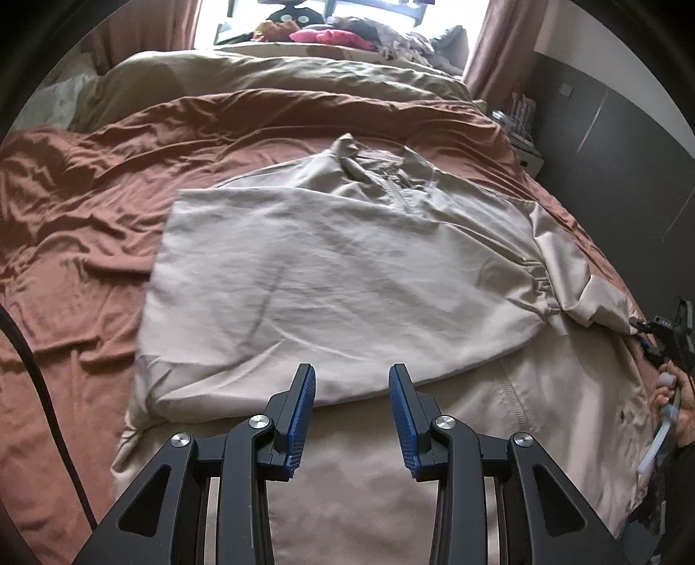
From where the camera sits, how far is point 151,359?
15.7 centimetres

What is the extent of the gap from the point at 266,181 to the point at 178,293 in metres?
0.214

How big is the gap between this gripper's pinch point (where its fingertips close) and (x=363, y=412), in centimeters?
7.2

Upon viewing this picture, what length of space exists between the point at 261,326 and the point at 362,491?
146mm

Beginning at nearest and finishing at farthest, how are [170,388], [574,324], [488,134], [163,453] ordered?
1. [163,453]
2. [170,388]
3. [574,324]
4. [488,134]

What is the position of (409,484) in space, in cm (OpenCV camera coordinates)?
(4.3, 13.0, 15.3)

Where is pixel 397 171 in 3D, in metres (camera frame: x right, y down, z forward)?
(0.088, -0.230, 0.428)

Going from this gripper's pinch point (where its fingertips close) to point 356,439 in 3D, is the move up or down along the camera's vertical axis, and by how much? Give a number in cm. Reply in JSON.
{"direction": "down", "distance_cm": 6.3}

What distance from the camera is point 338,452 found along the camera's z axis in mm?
162

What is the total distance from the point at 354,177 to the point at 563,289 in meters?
0.377

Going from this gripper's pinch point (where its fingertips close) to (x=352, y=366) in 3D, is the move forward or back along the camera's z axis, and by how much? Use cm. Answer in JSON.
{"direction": "forward", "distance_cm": 7.2}

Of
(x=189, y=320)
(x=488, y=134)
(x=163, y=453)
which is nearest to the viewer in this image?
(x=163, y=453)

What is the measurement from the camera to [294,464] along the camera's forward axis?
2.71 inches

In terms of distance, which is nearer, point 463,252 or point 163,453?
point 163,453

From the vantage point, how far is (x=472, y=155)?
55.5 centimetres

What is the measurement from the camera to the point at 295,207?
0.288m

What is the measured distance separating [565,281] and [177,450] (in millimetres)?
505

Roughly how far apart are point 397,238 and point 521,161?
144.8 centimetres

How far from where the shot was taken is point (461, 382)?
21.0cm

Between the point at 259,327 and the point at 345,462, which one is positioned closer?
the point at 345,462

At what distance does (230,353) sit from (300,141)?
0.434 meters

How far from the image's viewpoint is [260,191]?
295 millimetres

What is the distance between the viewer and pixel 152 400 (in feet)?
0.462

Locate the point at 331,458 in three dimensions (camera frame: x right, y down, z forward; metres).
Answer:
(-0.011, 0.107, 0.159)

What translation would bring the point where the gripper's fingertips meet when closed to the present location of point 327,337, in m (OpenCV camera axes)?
(-0.017, -0.005, 0.086)

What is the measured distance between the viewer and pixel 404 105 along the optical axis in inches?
21.22
